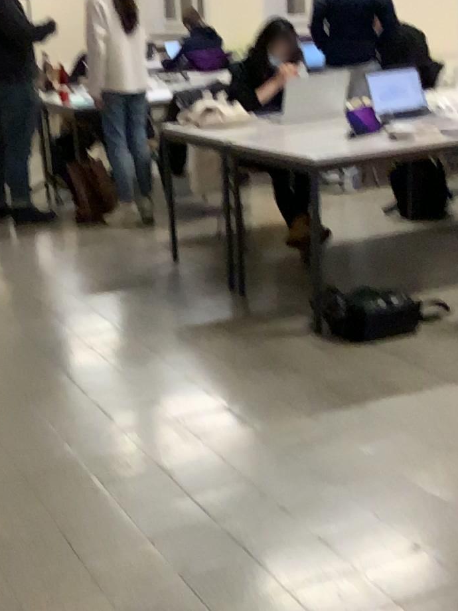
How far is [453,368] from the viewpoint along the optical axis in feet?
13.1

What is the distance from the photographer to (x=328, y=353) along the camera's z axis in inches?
167

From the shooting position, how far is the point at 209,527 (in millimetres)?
2852

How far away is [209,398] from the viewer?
3.83 metres

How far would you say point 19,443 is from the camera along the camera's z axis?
3523 mm

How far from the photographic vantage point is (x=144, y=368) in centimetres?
418

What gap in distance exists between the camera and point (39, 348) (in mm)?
4514
